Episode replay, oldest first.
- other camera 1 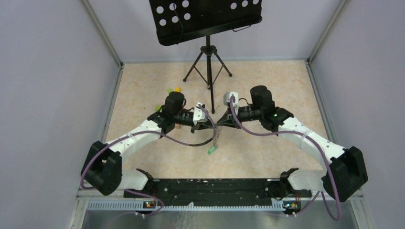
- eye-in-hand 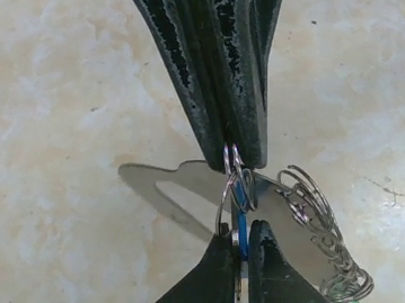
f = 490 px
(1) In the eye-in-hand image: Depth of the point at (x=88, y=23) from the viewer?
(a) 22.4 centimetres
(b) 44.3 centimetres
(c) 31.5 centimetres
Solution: (b)
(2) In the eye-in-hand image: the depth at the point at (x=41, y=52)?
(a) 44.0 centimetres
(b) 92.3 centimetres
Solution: (a)
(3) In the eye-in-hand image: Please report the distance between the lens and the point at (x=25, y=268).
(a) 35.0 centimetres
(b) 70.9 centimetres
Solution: (a)
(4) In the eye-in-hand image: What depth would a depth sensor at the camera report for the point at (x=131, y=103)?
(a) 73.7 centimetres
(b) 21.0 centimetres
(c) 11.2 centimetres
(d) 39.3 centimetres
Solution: (d)
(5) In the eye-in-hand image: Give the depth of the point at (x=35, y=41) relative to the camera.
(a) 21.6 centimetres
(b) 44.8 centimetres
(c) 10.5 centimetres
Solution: (b)
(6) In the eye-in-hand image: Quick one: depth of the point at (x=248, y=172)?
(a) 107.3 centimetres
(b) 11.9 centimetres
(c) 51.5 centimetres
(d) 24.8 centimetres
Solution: (b)
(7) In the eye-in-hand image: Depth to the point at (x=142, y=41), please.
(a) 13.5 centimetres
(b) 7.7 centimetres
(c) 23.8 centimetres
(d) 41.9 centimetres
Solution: (d)
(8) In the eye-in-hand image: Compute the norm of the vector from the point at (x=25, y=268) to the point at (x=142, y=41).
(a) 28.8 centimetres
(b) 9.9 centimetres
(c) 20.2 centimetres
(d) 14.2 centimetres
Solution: (c)
